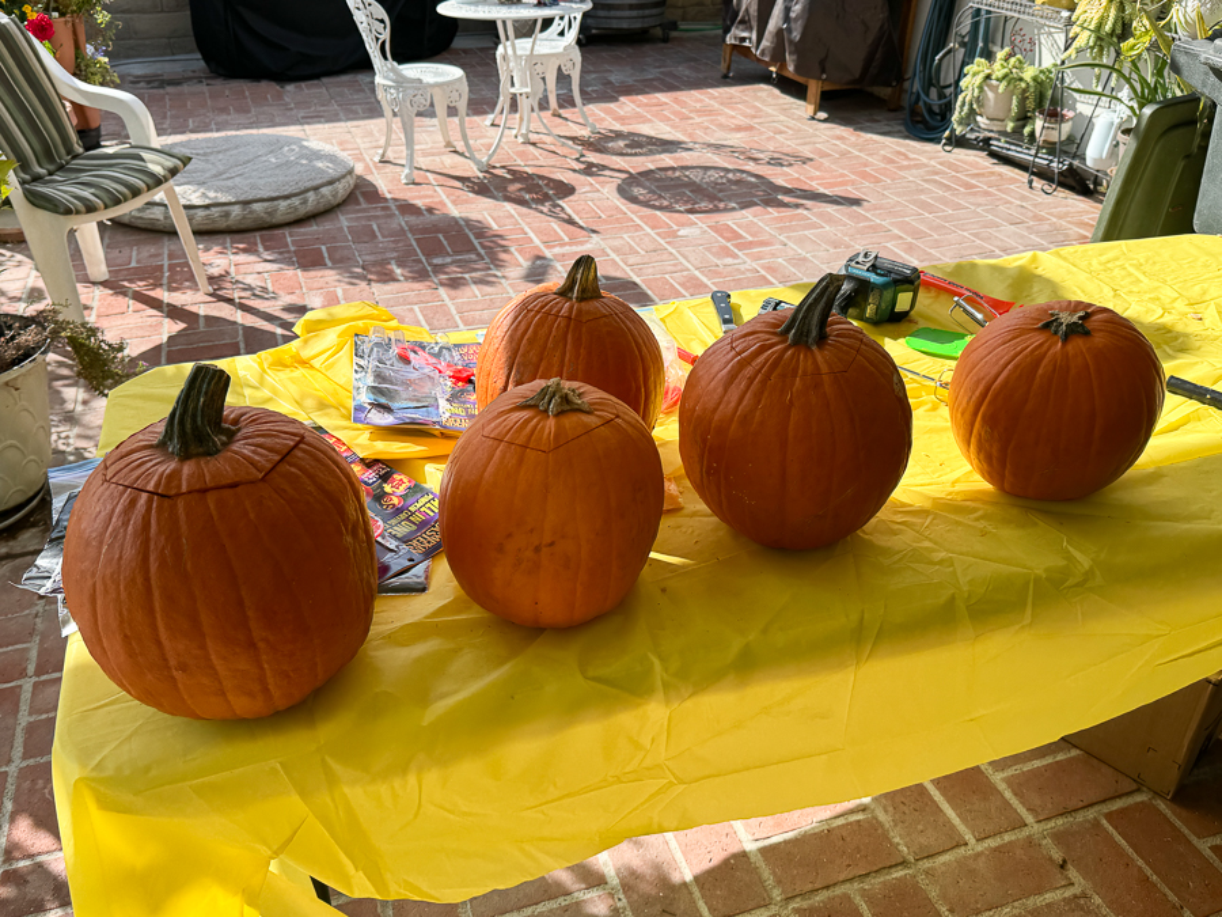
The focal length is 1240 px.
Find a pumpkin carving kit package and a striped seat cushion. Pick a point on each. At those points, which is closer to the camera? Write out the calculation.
Pumpkin carving kit package: pixel (395, 520), depth ≈ 145.4 cm
Striped seat cushion: pixel (103, 180), depth ≈ 294.4 cm
Compare the depths: 145.4 < 294.4
Closer: pumpkin carving kit package
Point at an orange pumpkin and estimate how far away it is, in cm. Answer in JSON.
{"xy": [220, 560], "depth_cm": 117.4}
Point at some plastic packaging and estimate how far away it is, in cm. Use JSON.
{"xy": [412, 382], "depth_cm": 167.0}
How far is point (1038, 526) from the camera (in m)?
1.451
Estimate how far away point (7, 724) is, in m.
1.960
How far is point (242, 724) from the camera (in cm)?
124.3
